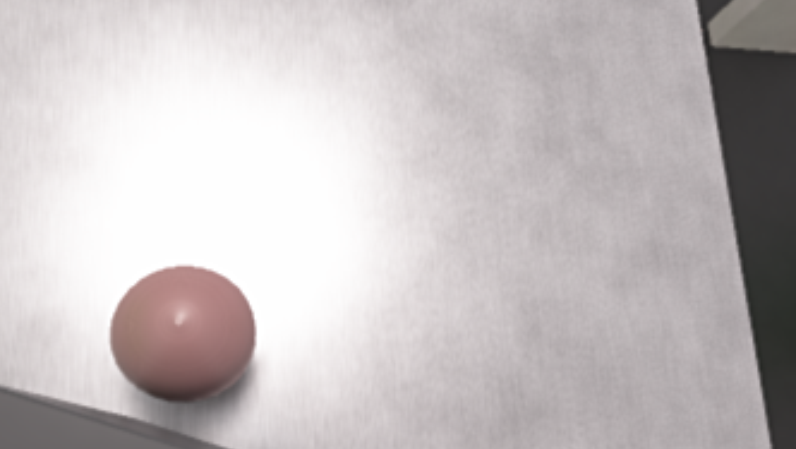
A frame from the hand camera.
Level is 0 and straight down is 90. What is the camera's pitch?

~70°

